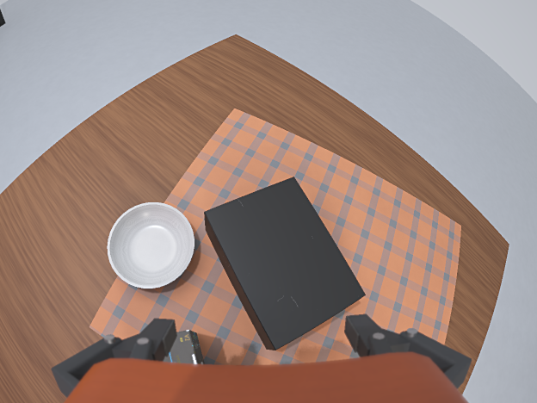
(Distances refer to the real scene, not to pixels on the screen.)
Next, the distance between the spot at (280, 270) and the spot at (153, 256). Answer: Around 15 centimetres.
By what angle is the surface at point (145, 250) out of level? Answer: Around 0 deg.
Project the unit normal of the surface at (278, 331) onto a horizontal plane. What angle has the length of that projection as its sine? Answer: Around 0 deg.
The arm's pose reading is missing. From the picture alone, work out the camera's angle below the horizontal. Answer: Around 60 deg.
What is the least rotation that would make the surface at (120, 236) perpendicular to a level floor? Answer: Around 44 deg.
